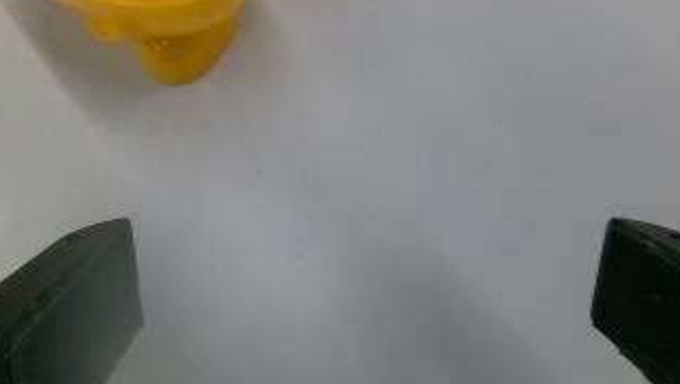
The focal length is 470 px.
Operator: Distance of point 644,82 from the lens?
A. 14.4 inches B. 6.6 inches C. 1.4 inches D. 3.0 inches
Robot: B. 6.6 inches
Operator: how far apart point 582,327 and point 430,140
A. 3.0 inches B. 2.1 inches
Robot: A. 3.0 inches
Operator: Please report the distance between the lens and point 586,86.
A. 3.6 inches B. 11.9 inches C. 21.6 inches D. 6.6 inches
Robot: D. 6.6 inches
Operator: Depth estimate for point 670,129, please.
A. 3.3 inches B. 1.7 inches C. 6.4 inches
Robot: C. 6.4 inches
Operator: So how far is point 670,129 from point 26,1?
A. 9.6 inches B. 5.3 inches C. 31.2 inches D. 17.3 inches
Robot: A. 9.6 inches
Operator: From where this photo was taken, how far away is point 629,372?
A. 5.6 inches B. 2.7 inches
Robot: A. 5.6 inches
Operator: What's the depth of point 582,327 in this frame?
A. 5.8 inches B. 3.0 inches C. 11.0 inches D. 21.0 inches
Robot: A. 5.8 inches
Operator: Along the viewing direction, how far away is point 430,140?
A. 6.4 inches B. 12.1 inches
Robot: A. 6.4 inches
